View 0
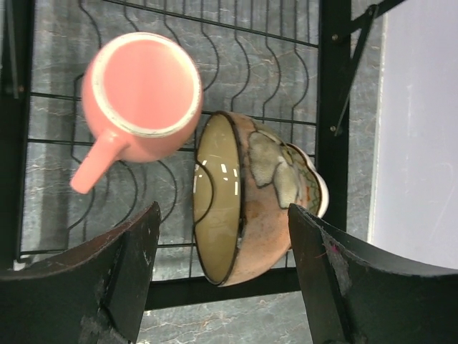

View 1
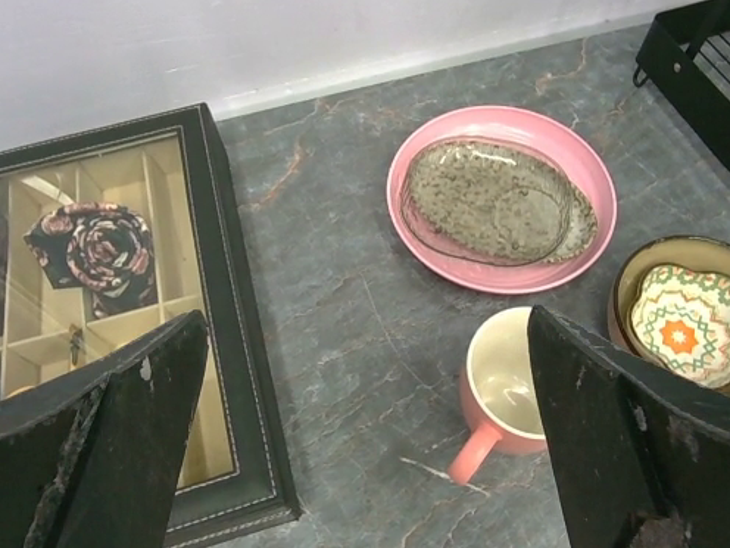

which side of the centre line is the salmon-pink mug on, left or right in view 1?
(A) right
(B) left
A
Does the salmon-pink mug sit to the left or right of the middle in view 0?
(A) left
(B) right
A
